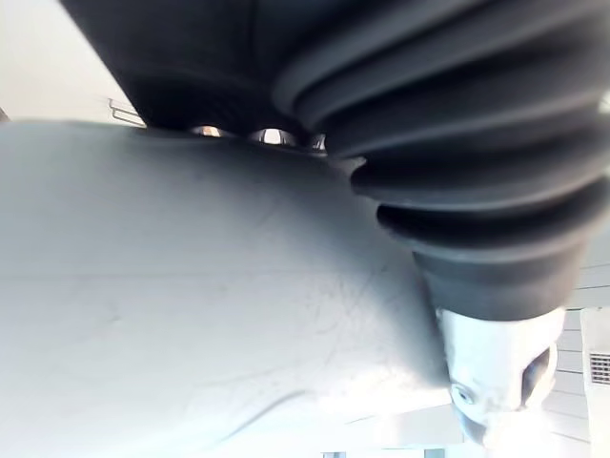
1. How far is the surface at column 358, row 279 from me, looking through this camera? I need it in mm. Roughly is fine.
77 millimetres
2. The surface at column 438, row 379 is less than 170 millimetres from camera, true?
yep
3. farther from camera: the surface at column 304, row 288 than the surface at column 282, row 138?
nope
4. what is distance between the surface at column 438, row 379 and the surface at column 393, row 303
I need it in mm. Roughly is fine.
26 millimetres
5. Distance of the surface at column 318, row 114 from the lens? I need it in mm. Roughly is fine.
67 millimetres
6. please estimate depth for the surface at column 402, row 309
I need it in mm. Roughly is fine.
88 millimetres
7. Distance of the surface at column 393, row 303 from the lens? I need it in mm. Roughly is fine.
85 millimetres
